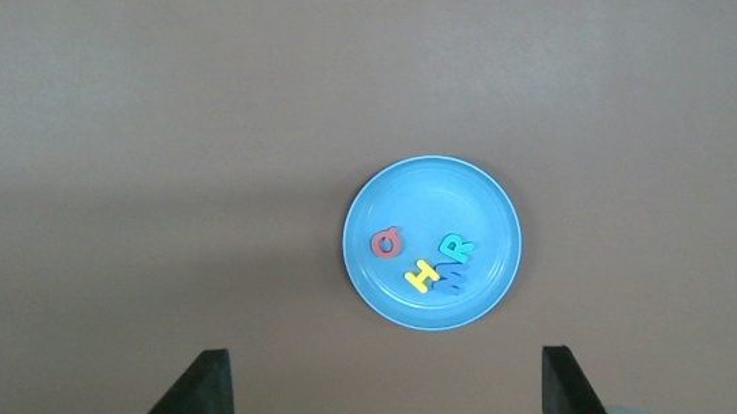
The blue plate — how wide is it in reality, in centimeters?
19.6 centimeters.

